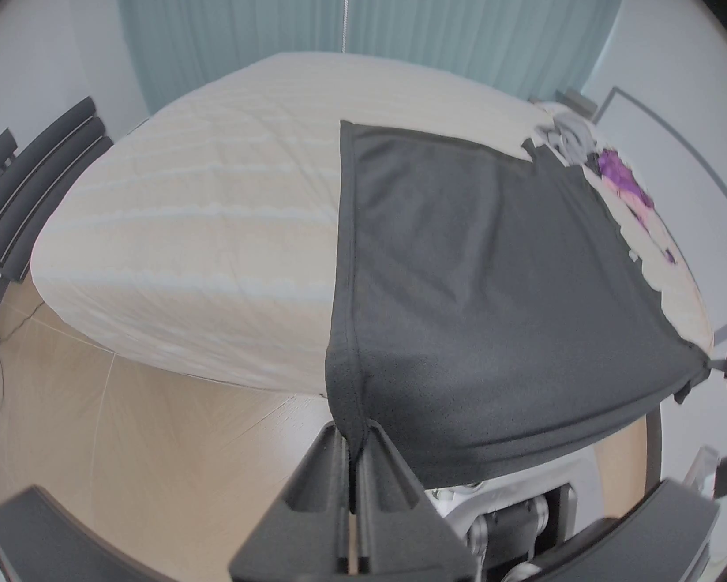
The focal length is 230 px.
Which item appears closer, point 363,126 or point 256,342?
point 256,342

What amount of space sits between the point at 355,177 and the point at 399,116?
0.243 meters

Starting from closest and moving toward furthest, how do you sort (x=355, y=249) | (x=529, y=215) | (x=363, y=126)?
(x=355, y=249), (x=529, y=215), (x=363, y=126)

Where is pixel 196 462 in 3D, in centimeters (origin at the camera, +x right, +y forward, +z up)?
(-40.0, 37.9, -40.9)

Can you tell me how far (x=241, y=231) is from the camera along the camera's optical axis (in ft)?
0.622

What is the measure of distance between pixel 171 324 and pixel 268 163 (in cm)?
21.8

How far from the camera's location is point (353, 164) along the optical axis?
0.253 m

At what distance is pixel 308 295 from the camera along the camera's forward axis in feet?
0.588

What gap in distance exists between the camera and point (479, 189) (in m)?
0.264

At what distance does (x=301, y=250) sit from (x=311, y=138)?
20.3cm

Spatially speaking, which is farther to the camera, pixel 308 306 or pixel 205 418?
pixel 205 418

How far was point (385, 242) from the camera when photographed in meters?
0.202

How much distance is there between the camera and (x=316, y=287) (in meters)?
0.180

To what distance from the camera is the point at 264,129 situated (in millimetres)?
287

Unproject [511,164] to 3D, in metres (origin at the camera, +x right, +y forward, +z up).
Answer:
(0.258, 0.331, 0.222)

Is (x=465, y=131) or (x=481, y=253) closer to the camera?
(x=481, y=253)

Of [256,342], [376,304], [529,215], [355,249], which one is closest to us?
[376,304]

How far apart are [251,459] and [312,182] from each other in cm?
57.3

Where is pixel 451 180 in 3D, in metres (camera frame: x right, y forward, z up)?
(0.111, 0.264, 0.140)

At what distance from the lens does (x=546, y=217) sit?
26.9cm

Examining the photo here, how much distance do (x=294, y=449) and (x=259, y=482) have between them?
118 mm

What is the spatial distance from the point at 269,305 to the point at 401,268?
0.374ft

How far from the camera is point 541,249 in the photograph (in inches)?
9.21
